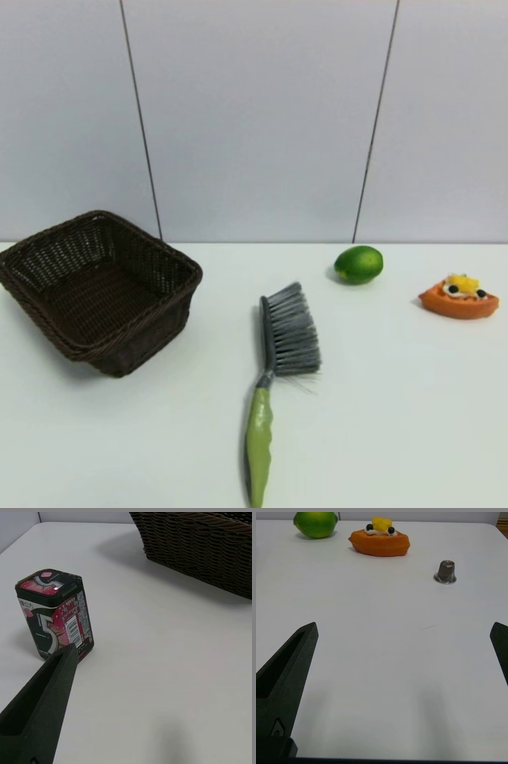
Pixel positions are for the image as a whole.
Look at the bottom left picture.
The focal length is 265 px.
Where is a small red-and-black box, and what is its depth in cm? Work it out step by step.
Location: (55, 614)
Edges: (27, 623), (87, 609)
Size in the image = sqrt((87 - 27)^2 + (623 - 609)^2) = 62 px
Physical size ≈ 5.2 cm
Distance = focal length * physical size / size in the image = 265 * 5.2 / 62 = 22.2 cm
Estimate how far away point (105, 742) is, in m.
0.199
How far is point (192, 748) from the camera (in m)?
0.196
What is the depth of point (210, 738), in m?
0.203
